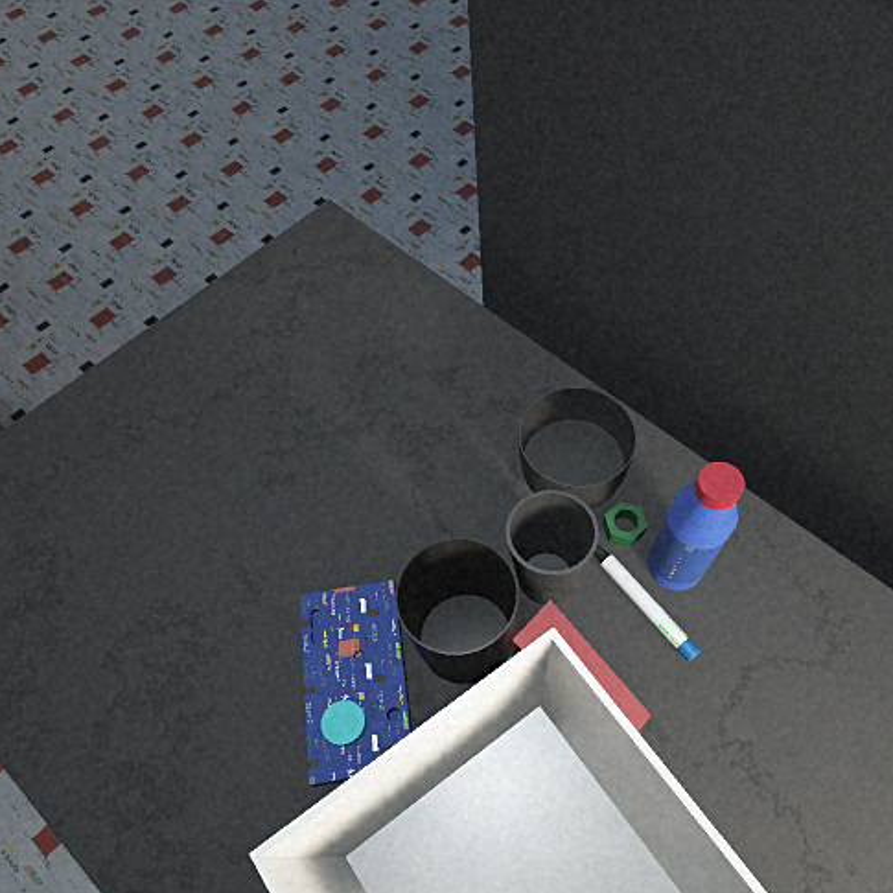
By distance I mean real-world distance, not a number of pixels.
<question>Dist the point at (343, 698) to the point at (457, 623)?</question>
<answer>10.5cm</answer>
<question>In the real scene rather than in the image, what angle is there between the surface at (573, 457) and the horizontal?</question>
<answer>0 degrees</answer>
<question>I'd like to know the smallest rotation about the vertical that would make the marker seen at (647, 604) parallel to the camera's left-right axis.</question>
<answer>54 degrees</answer>
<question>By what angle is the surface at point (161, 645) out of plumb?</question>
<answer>90 degrees</answer>
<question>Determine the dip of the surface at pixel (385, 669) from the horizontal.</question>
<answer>0 degrees</answer>
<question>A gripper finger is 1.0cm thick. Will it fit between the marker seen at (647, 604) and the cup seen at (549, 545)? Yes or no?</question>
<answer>yes</answer>
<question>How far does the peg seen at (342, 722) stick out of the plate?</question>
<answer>1.0cm</answer>
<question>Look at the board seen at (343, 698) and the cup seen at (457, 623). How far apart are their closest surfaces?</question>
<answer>1.3cm</answer>
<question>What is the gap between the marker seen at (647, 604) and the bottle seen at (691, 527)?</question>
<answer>1.5cm</answer>
